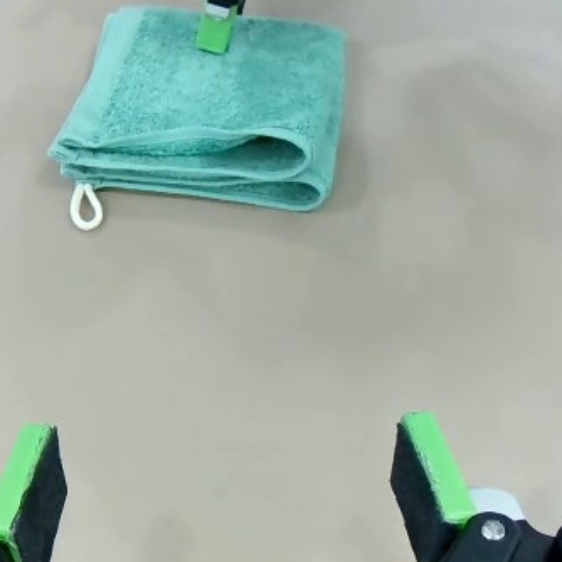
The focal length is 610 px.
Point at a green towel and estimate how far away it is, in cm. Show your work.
Location: (170, 118)
Edges: (83, 92), (341, 121)
Apparent span = √((341 - 83)² + (121 - 92)²) = 260 px
Real span ≈ 17.4 cm
Distance = focal length × real span / apparent span = 610 × 17.4 / 260 = 40.8 cm
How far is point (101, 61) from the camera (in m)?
0.416
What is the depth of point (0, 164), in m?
0.392
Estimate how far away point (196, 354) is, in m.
0.313
